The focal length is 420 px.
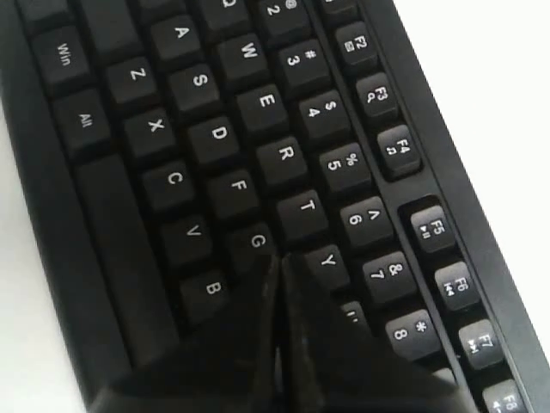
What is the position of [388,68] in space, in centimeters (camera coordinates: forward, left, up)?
(14.6, -3.9, 4.1)

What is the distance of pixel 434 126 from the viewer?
5.67 inches

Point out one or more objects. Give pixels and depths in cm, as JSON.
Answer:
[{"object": "keyboard", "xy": [216, 130], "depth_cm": 14.1}]

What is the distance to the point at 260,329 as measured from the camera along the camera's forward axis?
0.076 metres

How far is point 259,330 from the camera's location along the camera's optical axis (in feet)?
0.248

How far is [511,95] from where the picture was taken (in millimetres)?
163

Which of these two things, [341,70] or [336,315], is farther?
[341,70]

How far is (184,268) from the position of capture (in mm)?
136

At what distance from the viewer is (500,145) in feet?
0.527

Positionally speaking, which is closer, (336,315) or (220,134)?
(336,315)

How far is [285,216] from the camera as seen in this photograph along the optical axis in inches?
5.40

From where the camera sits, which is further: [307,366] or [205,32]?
[205,32]

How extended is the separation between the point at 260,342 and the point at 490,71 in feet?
0.477

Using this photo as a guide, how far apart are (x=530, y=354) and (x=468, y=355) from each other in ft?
0.070

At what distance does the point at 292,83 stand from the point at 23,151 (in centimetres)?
9.4

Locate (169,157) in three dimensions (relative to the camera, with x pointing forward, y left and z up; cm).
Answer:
(14.1, 3.5, 1.1)

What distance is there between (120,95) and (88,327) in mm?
76

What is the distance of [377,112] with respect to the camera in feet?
0.463
